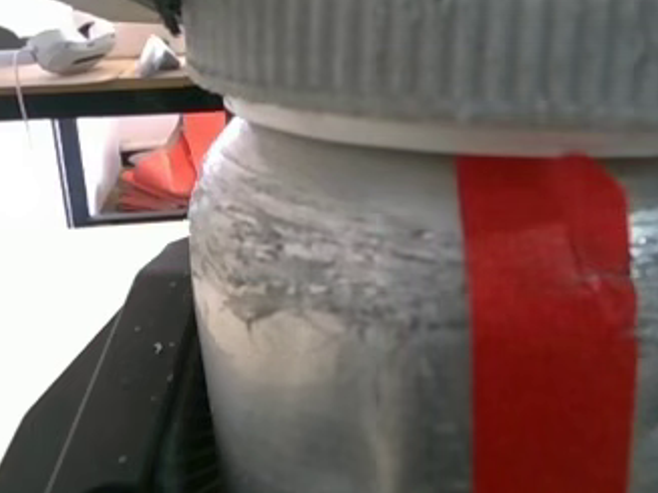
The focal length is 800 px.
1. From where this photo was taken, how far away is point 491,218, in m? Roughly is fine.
0.06 m
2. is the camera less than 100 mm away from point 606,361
yes
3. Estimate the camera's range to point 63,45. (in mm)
1144 mm
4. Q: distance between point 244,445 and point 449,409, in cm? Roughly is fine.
2 cm
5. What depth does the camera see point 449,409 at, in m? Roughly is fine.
0.06 m
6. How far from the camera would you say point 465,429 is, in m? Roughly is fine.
0.06 m
